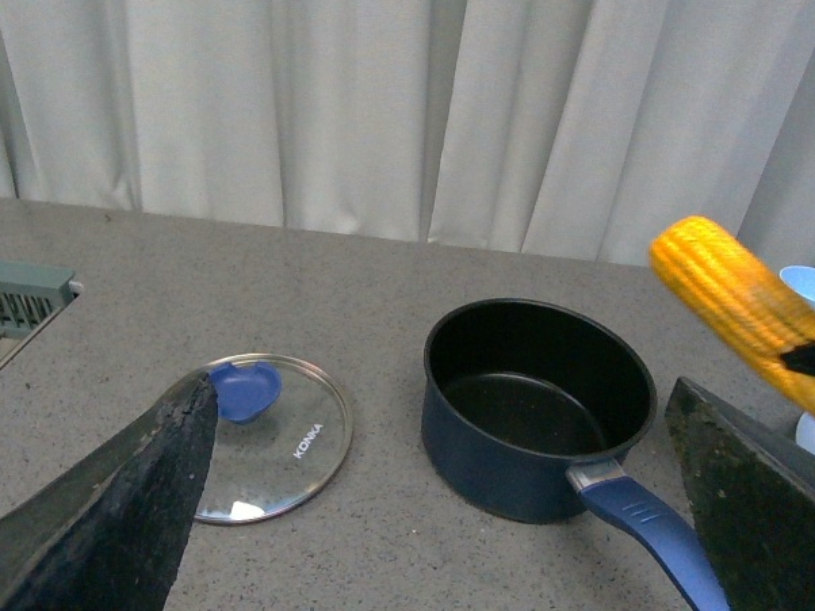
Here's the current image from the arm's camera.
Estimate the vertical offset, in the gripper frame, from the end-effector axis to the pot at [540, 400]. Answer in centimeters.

The gripper's vertical error to the pot at [540, 400], expressed in its own frame, is 25.8 centimeters down.

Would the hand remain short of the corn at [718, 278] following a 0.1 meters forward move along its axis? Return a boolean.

True

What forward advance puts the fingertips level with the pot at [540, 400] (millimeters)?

It's 293 millimeters.

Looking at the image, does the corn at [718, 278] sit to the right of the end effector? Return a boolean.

True

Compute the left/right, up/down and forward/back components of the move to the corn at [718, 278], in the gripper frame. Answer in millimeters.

Go 176 millimeters to the right, 76 millimeters down and 186 millimeters forward.

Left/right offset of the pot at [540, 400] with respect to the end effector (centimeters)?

That's 12.8 centimeters to the right.

